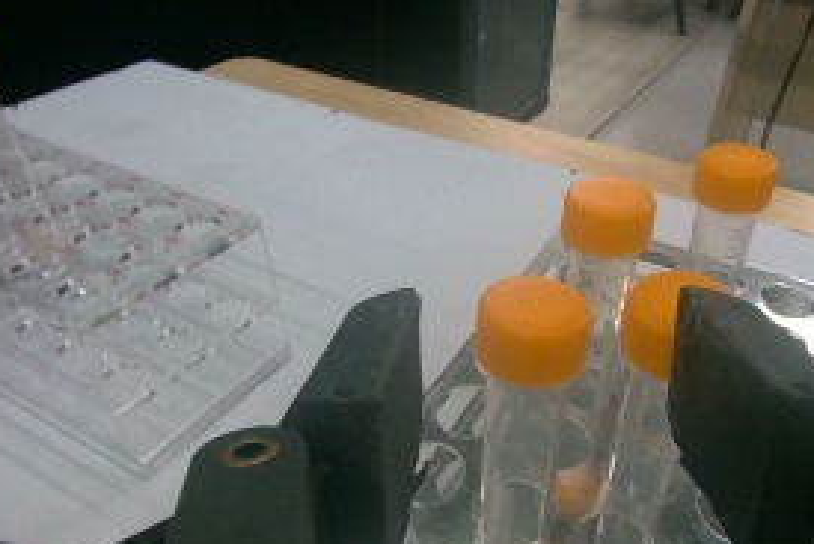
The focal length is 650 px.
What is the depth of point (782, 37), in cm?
134.0
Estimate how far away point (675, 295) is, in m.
0.113
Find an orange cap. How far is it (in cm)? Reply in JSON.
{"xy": [536, 319], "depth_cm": 11.4}
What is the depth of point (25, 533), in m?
0.218
